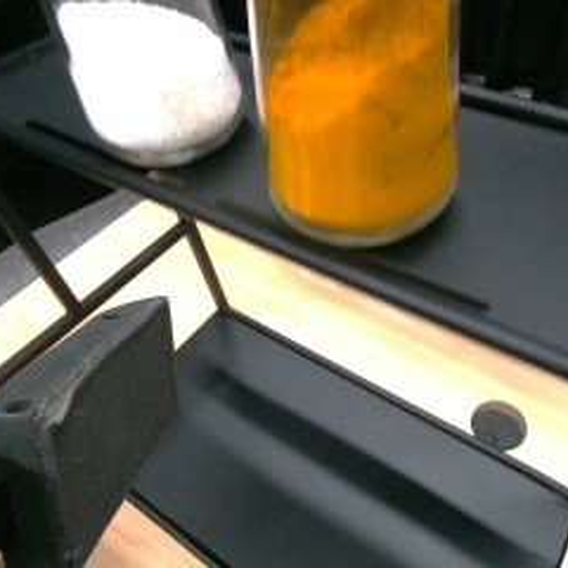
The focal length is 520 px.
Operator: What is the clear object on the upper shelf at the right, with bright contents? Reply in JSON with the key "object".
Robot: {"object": "glass jar of orange-yellow powder"}
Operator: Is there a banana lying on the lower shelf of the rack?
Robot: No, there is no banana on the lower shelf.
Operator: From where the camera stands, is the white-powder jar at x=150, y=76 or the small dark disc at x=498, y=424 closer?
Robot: The white-powder jar, I think.
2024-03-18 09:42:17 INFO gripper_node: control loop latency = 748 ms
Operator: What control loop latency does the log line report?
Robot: The log line reports a control loop latency of 748 ms.
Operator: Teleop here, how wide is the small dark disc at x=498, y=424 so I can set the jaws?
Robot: Just about 46 millimeters.
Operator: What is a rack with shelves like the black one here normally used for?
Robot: Holding and organizing items
